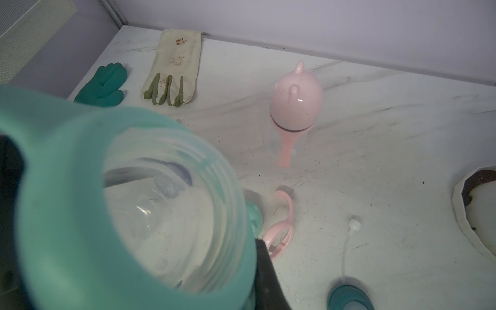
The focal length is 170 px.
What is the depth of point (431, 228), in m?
0.299
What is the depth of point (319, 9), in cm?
39.8
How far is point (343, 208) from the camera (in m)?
0.321
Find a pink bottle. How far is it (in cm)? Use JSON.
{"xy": [298, 94], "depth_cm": 20.4}
